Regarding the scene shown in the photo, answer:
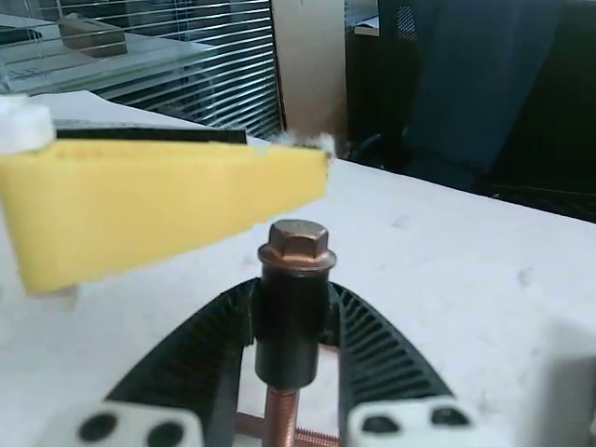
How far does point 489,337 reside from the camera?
275 millimetres

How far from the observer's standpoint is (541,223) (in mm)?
385

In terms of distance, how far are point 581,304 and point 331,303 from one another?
0.868ft

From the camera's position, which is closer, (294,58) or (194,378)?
(194,378)

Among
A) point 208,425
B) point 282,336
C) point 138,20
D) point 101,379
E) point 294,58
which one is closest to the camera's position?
point 208,425

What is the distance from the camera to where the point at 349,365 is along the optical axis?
93mm

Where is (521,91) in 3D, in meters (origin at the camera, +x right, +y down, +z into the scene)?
(0.203, -0.111, 0.378)

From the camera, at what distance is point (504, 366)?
0.843ft

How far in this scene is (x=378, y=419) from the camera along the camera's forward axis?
77 millimetres

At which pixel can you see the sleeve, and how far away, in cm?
[291,331], 12.2 cm

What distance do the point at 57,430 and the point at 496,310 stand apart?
28.9 centimetres

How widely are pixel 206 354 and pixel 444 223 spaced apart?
330 millimetres

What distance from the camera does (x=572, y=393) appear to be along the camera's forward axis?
242mm

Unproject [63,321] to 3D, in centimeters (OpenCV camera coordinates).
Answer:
(-15.4, 7.0, 28.5)

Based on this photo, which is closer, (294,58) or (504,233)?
(504,233)

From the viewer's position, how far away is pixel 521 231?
375 millimetres

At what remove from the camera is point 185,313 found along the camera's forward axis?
291 mm

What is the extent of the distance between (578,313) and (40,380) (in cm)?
34.8
